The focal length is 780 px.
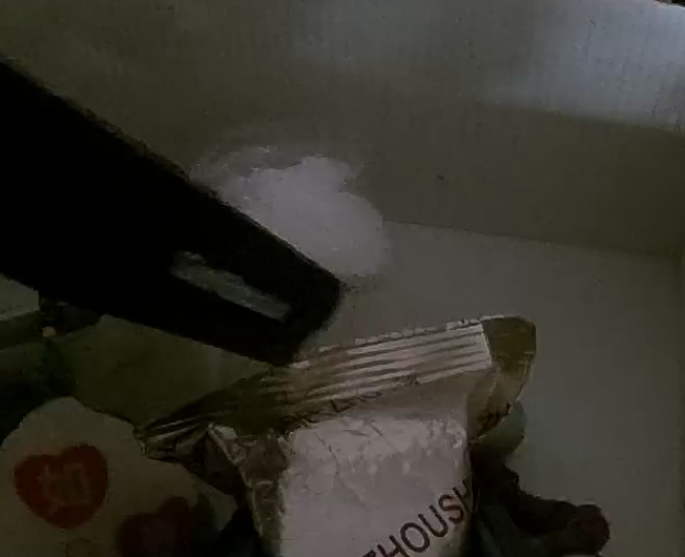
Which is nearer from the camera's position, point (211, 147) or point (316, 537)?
point (316, 537)

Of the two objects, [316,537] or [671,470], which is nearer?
[316,537]

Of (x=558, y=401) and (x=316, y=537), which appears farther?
(x=558, y=401)

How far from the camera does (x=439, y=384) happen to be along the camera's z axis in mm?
118

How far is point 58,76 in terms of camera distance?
0.867 feet

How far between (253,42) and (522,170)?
9.5cm

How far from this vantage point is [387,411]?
11.7 centimetres

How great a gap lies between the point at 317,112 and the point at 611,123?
0.094 m

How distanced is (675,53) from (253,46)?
0.127 meters

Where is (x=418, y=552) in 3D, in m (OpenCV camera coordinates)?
(0.011, 0.040, 0.110)

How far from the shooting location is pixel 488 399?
121 mm

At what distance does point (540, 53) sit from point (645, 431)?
119 mm

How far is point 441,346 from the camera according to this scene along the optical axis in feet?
0.394

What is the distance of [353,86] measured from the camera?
241 mm

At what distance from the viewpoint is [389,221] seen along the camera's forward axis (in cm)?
27.6

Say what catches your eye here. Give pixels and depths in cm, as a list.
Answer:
- white box (587, 101): 22.3 cm
- silver snack packet (367, 512): 11.2 cm

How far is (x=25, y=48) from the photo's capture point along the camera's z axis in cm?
25.5

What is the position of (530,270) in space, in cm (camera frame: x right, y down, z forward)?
(6.4, -0.3, 26.2)
